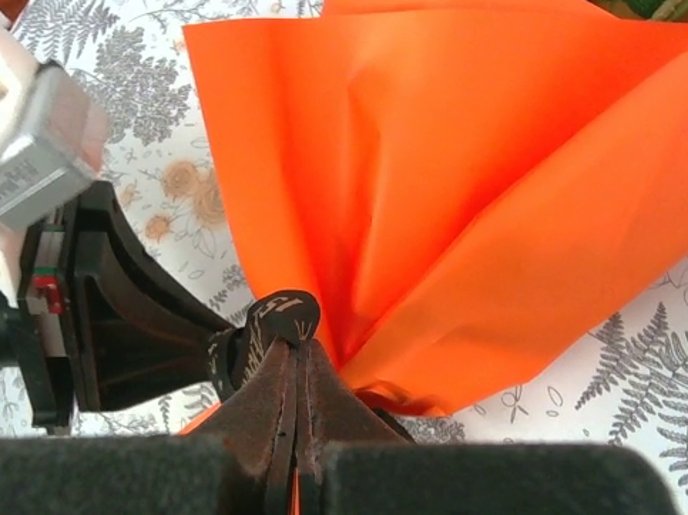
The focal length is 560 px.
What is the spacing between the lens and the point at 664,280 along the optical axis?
10.47 inches

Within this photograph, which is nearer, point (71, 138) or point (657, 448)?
point (71, 138)

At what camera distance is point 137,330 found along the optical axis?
0.757 feet

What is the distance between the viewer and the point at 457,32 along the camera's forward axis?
0.246m

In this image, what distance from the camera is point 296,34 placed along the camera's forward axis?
0.233 meters

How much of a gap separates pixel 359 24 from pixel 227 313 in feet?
0.639

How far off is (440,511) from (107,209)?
219 millimetres

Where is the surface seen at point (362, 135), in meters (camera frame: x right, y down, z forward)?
(0.008, -0.054, 0.252)

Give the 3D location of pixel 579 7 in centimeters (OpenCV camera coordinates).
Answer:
(10.0, -10.7, 24.9)

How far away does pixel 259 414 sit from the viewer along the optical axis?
0.294ft

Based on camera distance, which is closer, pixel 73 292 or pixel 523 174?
pixel 73 292

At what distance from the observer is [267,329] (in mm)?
155

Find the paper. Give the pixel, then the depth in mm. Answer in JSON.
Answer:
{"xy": [490, 181], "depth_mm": 245}

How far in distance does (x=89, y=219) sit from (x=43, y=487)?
21.0 centimetres

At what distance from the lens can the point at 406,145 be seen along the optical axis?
24.7 cm

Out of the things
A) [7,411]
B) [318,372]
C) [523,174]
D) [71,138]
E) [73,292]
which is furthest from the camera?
[7,411]

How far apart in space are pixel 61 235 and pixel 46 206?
0.103ft

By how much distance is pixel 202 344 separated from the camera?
0.860 ft
